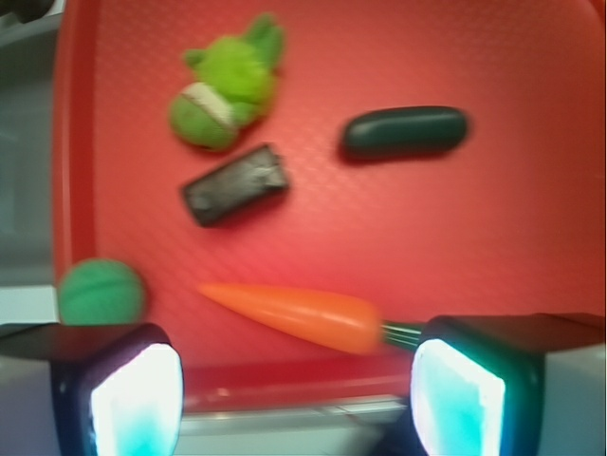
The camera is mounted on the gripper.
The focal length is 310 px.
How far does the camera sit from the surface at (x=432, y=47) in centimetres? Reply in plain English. From the lens, the surface at (x=432, y=47) is about 19.1 centimeters away.
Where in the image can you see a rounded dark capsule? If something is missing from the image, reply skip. (x=404, y=132)
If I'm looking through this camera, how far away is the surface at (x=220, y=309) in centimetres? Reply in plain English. The depth of the surface at (x=220, y=309) is 18.5 centimeters.
